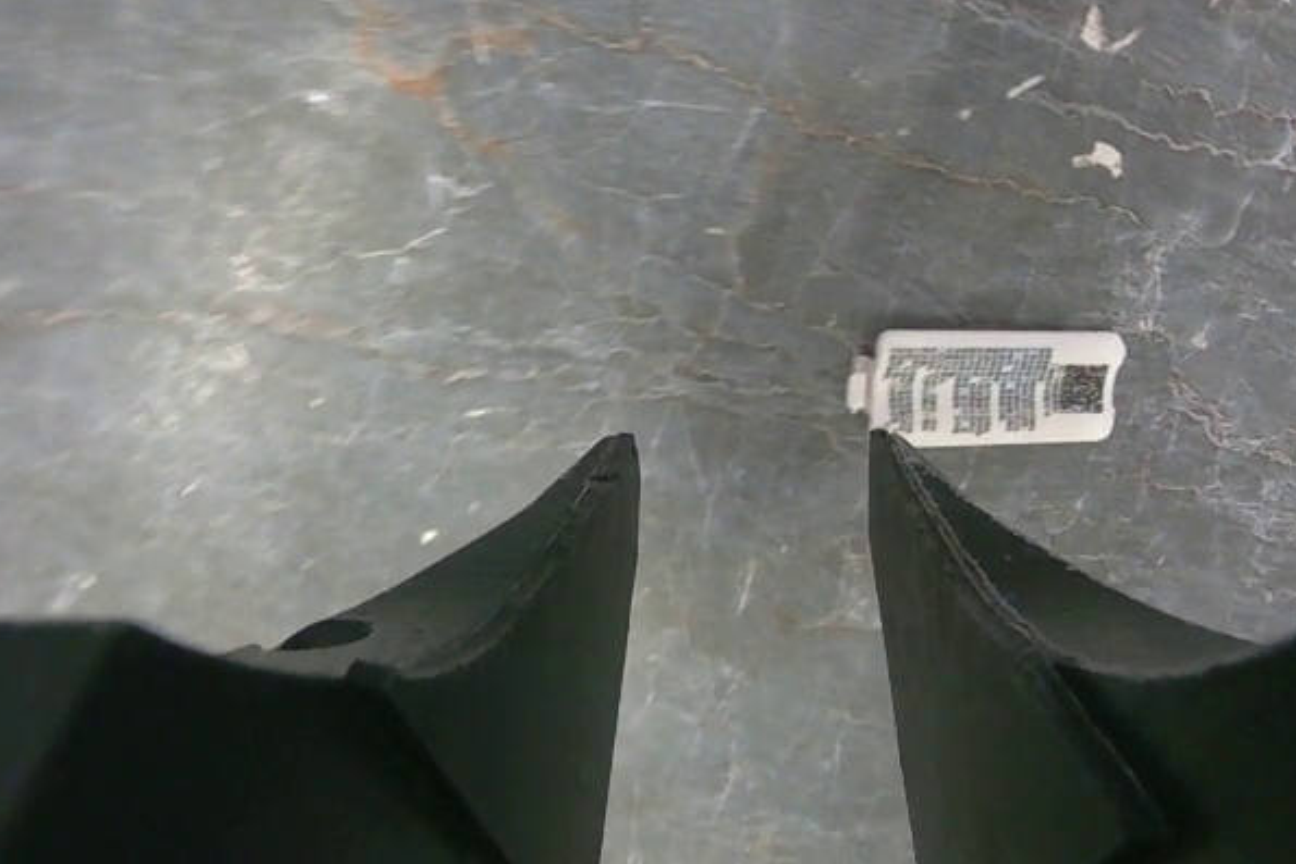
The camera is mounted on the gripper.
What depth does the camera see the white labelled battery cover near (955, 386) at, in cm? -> Roughly 19.1 centimeters.
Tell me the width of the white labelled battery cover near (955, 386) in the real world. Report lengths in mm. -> Something like 24 millimeters.
